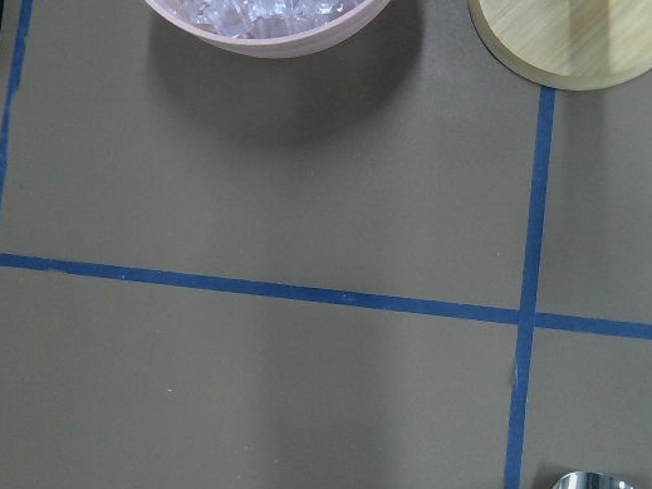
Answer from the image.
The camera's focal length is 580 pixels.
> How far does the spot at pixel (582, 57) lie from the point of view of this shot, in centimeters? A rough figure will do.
39 cm
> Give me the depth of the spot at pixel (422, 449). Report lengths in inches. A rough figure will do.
15 in
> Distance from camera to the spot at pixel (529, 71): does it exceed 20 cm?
yep
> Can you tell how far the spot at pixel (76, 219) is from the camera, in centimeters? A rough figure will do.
44 cm
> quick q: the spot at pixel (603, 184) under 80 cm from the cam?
yep
